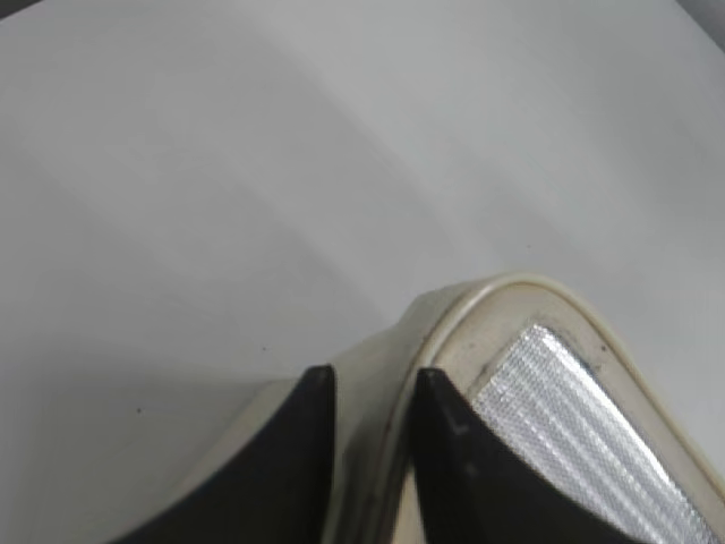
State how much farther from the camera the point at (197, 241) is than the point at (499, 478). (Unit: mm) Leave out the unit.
155

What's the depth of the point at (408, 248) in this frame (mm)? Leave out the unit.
269

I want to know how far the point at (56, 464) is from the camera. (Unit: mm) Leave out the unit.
194

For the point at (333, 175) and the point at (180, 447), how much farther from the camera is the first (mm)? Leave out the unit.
52

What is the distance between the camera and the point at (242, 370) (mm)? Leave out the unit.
227

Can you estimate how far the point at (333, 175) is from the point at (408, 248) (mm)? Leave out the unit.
50

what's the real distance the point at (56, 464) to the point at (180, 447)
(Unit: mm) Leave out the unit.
41

